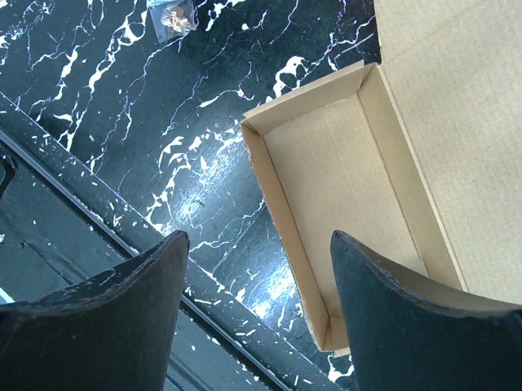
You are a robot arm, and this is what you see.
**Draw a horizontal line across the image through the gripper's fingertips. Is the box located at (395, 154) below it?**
no

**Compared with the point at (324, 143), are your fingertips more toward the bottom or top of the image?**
bottom

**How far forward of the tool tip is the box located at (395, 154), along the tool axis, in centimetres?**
9.3

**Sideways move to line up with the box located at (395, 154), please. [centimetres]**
right: 9.8

